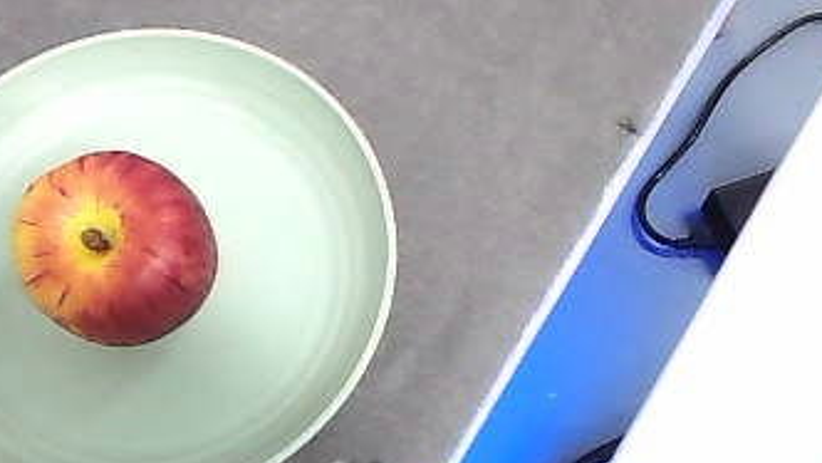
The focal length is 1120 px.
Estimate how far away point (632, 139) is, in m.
0.465
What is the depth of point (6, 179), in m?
0.466
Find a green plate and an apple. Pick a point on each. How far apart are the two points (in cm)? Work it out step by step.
Green plate: pixel (73, 424), depth ≈ 43.1 cm
Apple: pixel (117, 251), depth ≈ 38.9 cm
Gap across the image ≈ 7.1 cm
Depth gap = 43.1 - 38.9 = 4.2 cm
Straight-line distance = √(gap across the image² + depth gap²) = √(7.1² + 4.2²) = 8.2 cm
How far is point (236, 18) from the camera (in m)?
0.495
